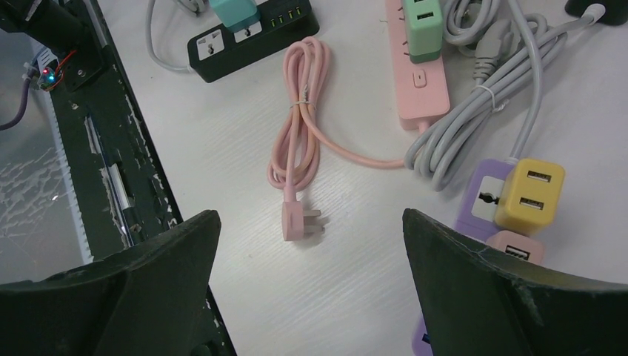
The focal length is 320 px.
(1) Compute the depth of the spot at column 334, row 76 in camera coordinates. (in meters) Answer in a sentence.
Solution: The range from the camera to the spot at column 334, row 76 is 0.350m.
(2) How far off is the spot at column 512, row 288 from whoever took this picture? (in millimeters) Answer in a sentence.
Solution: The z-distance from the camera to the spot at column 512, row 288 is 66mm.
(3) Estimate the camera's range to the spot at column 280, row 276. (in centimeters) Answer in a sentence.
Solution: The camera sees the spot at column 280, row 276 at a depth of 30.1cm.
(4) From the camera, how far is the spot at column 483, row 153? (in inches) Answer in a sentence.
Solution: Relative to the camera, the spot at column 483, row 153 sits at a depth of 11.0in.
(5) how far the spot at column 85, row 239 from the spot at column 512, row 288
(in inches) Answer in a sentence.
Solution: The spot at column 85, row 239 and the spot at column 512, row 288 sit about 17.5in from each other.
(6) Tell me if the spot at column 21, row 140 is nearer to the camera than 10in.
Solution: no
